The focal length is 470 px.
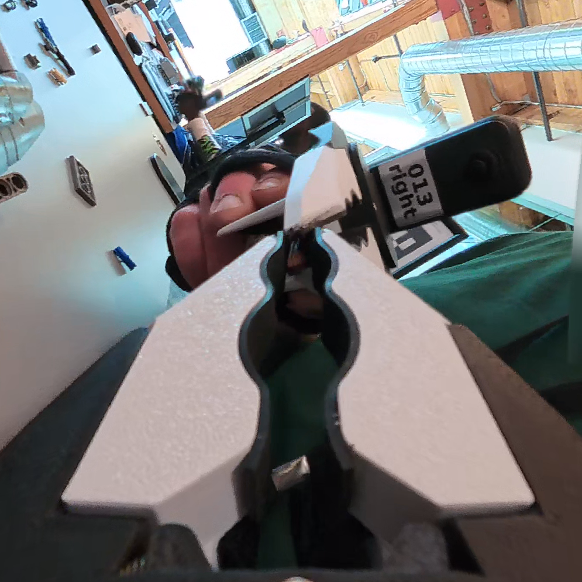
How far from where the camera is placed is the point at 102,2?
4.841 feet

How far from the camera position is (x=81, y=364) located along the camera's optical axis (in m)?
0.186

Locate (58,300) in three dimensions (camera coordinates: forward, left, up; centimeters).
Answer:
(19.3, 9.3, -0.4)

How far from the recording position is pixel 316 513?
189mm

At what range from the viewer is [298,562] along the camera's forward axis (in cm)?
18.5

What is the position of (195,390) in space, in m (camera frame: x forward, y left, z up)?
(0.081, 0.016, -0.017)

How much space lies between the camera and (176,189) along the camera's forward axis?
0.557 meters

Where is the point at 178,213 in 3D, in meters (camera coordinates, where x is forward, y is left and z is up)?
(0.238, 0.056, 0.039)

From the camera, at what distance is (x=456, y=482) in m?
0.065

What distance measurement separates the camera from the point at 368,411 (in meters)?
0.076

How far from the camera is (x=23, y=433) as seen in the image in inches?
2.93

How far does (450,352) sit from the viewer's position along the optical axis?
87 mm
